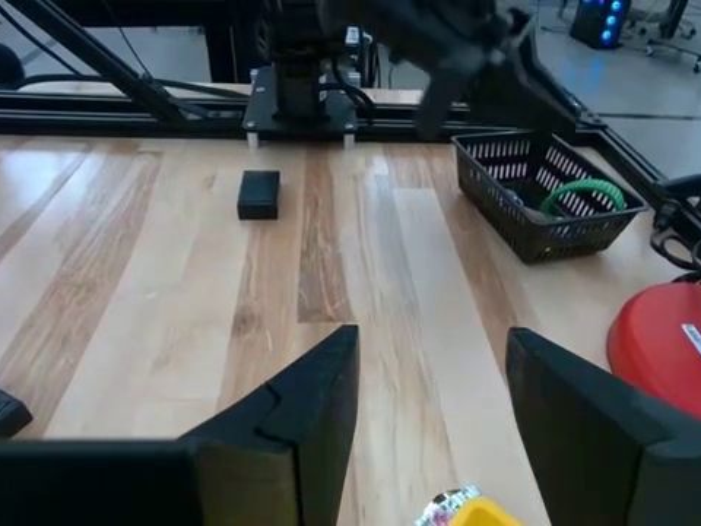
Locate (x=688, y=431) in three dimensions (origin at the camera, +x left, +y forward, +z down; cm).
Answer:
(-4.4, 5.7, 2.2)

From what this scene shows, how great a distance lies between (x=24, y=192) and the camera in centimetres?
45.2

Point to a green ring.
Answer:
(586, 195)

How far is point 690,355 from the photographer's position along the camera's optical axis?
0.28 metres

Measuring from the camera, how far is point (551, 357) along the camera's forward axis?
85 mm

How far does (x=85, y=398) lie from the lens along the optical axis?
28.3cm

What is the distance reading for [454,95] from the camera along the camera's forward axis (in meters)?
0.28

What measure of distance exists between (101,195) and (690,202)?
22.55 inches

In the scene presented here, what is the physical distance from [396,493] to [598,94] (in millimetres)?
3860

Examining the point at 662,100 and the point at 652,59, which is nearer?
the point at 662,100

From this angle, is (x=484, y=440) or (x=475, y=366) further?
(x=475, y=366)

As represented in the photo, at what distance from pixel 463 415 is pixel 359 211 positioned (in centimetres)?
22.5

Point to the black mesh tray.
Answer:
(507, 178)

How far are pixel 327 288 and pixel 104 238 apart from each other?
7.48 inches

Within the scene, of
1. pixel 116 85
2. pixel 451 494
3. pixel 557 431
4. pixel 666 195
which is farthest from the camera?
pixel 116 85

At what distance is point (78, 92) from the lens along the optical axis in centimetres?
61.4

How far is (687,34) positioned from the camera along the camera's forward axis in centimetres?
444.9

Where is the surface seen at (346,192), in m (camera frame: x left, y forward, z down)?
(0.002, 0.471, -0.069)

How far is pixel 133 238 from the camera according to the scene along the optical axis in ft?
1.32
